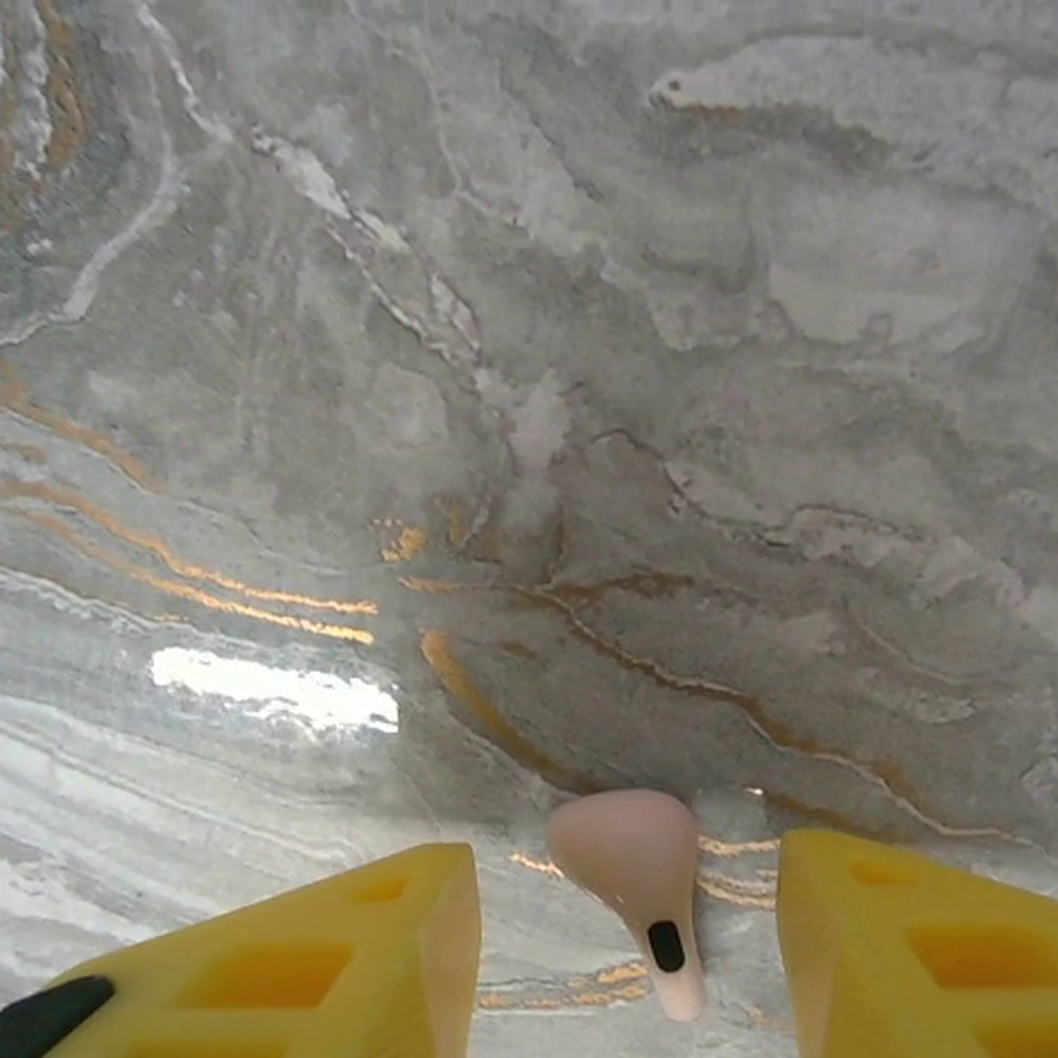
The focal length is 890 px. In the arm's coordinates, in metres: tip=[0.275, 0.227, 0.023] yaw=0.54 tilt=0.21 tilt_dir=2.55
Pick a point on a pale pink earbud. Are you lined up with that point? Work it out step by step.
Pale pink earbud: at (627, 846)
Spot straight below the gripper: (632, 839)
Gap right in the image: about -0.001 m
Gap up in the image: about 0.000 m
Image right, in the arm's axes = (cos(yaw), sin(yaw)) = (cos(0.54), sin(0.54)) = (0.858, 0.514)
Image up, in the arm's axes = (-sin(yaw), cos(yaw)) = (-0.514, 0.858)
Move = gap right * image right + gap up * image up = -0.001 * (0.858, 0.514) + 0.000 * (-0.514, 0.858) = (-0.001, -0.001) m
Target = tip + move = (0.275, 0.227) + (-0.001, -0.001) = (0.274, 0.226) m
Distance to move = sqrt((-0.001)^2 + (-0.001)^2) = 0.001 m
Lined up (within 0.02 m)? 0.001 < 0.02, so yes
